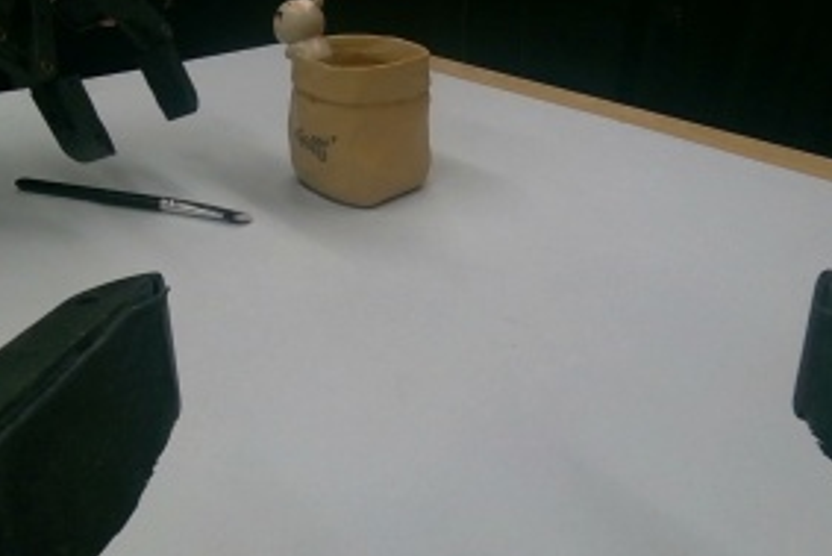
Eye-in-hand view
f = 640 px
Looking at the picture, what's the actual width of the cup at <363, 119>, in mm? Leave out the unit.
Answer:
76
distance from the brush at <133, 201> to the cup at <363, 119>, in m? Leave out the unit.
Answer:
0.135
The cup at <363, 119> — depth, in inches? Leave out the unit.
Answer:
12.9
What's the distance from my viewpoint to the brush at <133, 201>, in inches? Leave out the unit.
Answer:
13.7
